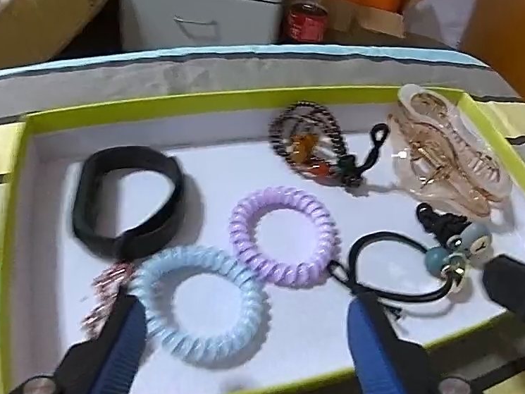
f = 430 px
If the camera swivels sideways, in which direction, left or right, does the black wristband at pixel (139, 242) get centred before it is lost?
1. left
2. right
=> 1. left
Compared with the spot now at the image centre, does the black wristband slip out of the picture earlier or later when the camera turns left?
1. earlier
2. later
=> 2. later
